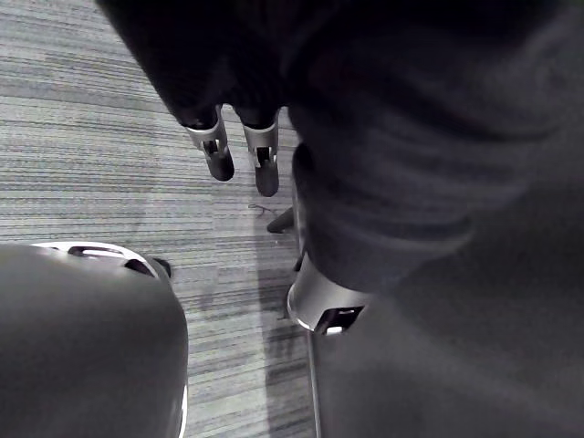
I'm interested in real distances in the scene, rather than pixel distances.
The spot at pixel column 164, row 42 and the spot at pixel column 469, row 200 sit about 0.087 metres from each other.
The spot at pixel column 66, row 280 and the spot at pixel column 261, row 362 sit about 0.515 metres from each other.
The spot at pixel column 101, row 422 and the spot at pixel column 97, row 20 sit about 0.745 metres from each other.
